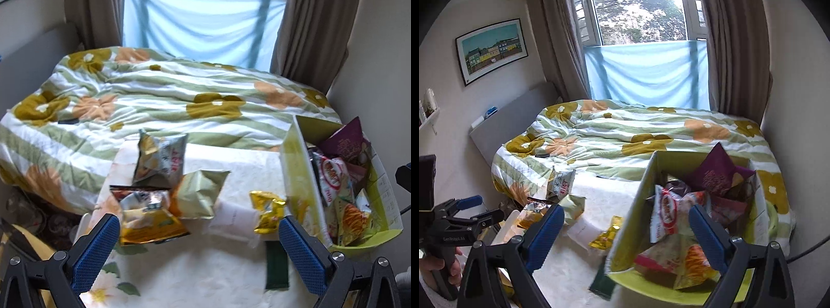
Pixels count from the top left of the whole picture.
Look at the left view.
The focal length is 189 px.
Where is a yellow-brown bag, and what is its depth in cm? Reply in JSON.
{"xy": [148, 217], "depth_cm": 27.1}
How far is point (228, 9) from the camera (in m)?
1.075
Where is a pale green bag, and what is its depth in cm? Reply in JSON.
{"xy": [200, 196], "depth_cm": 30.2}
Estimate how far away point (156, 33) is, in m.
1.257
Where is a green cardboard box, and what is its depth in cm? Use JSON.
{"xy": [295, 171], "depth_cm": 35.4}
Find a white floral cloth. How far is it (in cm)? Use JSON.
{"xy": [194, 288], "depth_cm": 26.7}
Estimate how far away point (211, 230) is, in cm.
31.2
